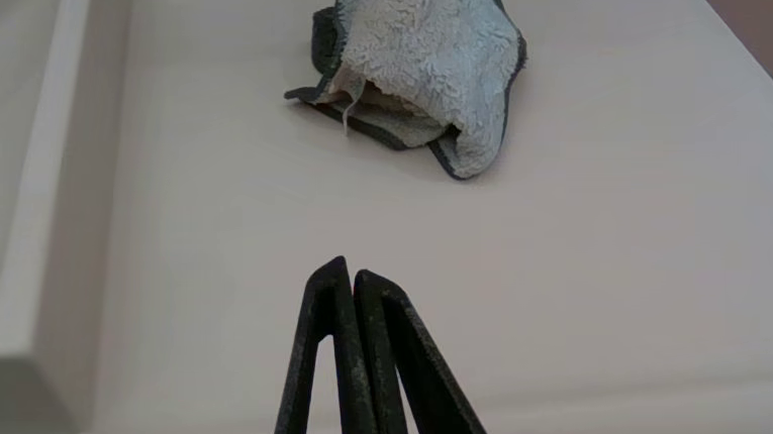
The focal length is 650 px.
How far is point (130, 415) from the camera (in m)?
0.24
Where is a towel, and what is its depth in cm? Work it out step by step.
Location: (418, 59)
Endpoints: (330, 6), (509, 89)
Apparent size = √((509 - 330)² + (89 - 6)²) = 197 px
Actual size ≈ 9.5 cm
Distance from the camera = focal length × actual size / apparent size = 650 × 9.5 / 197 = 31.3 cm
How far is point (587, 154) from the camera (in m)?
0.33
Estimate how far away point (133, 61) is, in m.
0.37
